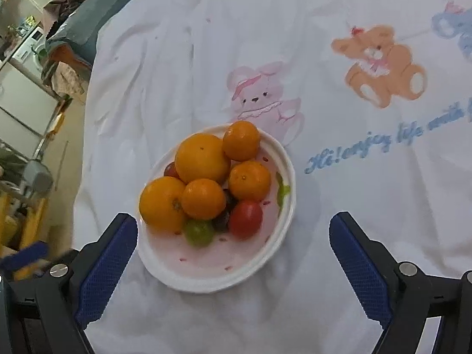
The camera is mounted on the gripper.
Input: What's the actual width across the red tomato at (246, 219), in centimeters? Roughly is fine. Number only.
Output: 3
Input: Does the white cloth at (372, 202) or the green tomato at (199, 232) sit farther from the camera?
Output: green tomato
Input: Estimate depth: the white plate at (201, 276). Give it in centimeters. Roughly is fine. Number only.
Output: 23
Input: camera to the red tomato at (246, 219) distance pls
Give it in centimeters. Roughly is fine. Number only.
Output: 24
